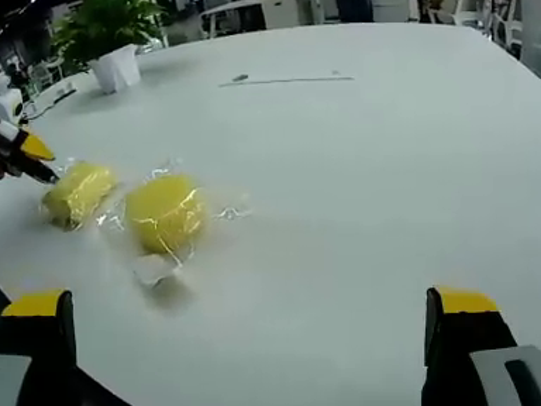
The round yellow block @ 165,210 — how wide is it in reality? 70 mm
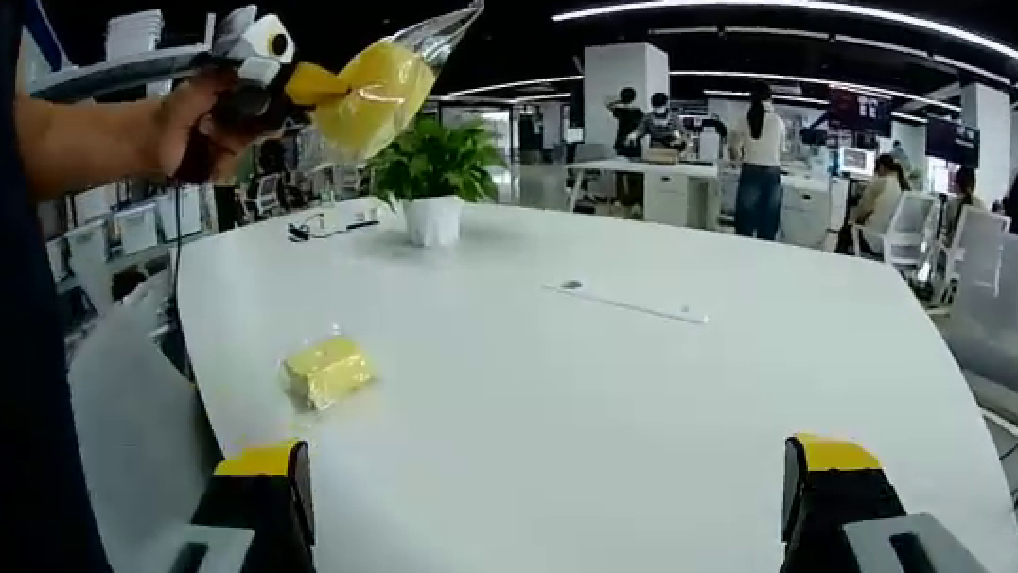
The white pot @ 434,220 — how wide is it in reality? 132 mm
